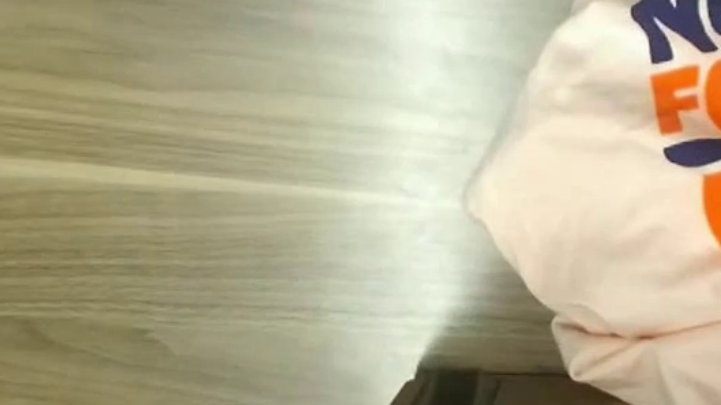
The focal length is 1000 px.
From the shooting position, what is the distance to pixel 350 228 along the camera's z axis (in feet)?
1.628

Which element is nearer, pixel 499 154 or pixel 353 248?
pixel 499 154

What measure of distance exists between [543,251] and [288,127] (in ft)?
0.468

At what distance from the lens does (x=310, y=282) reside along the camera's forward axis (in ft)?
1.675

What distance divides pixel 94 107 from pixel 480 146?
0.190m

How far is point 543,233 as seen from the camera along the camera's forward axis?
0.420m

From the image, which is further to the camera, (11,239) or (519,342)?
(11,239)

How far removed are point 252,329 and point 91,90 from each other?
13.8 centimetres

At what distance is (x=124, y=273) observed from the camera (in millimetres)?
541

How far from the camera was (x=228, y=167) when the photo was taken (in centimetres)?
50.8

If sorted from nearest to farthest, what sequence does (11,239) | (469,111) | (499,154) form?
(499,154), (469,111), (11,239)

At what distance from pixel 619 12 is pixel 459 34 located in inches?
3.44

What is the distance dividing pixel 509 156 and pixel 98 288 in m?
0.242

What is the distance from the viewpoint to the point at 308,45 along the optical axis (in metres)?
0.481

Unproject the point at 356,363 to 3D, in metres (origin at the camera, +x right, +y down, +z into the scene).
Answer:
(-0.001, 0.082, 0.513)

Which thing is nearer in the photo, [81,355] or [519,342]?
[519,342]

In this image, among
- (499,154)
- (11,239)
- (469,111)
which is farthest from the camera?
(11,239)

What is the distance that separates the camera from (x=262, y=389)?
0.534 meters

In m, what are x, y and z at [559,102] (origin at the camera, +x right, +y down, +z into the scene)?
(0.080, -0.041, 0.400)

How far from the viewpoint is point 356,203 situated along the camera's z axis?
49.2 cm

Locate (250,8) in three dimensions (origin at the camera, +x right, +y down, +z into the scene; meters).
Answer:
(-0.048, -0.088, 0.486)

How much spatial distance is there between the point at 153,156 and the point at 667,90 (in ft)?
0.848

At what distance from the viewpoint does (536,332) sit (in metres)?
0.479
